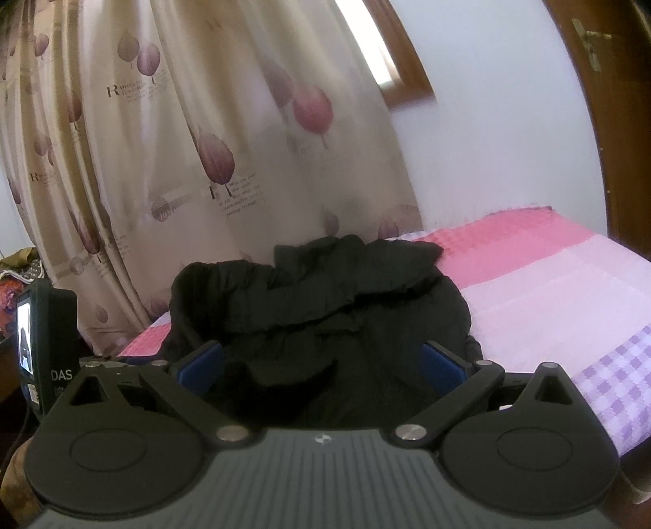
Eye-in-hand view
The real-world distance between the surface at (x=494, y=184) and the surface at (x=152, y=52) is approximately 1.020 m.
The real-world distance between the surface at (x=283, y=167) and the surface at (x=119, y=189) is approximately 0.533 m.
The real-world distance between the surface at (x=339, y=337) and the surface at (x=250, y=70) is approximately 0.640 m.
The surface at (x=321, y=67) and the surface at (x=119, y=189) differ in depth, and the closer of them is the surface at (x=321, y=67).
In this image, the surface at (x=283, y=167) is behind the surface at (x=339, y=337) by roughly 0.286 m.
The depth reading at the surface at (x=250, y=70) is 0.601 m.
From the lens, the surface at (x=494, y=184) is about 0.669 m away.
